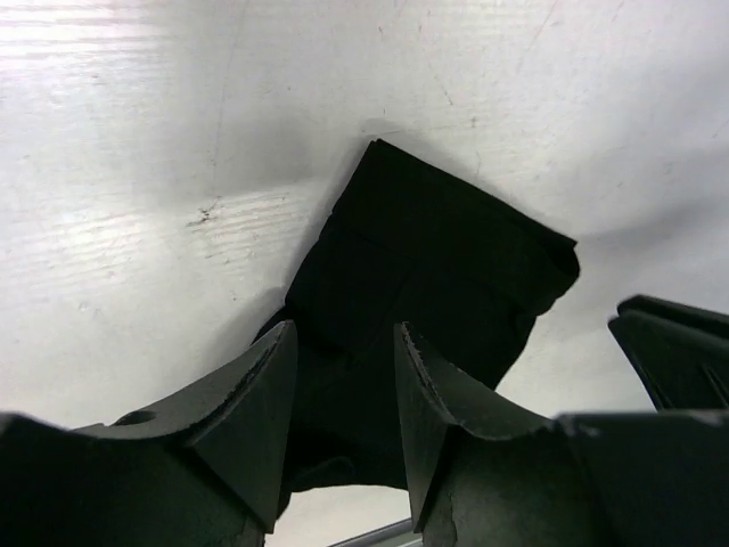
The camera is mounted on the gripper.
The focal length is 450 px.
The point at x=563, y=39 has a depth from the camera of 21.7 cm.
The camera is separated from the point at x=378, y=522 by 36.3 cm.
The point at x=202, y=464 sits 6.2 cm from the camera.
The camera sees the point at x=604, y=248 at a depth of 29.5 cm.
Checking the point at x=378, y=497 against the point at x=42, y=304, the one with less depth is the point at x=42, y=304.
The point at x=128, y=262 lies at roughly 20.2 cm from the camera.
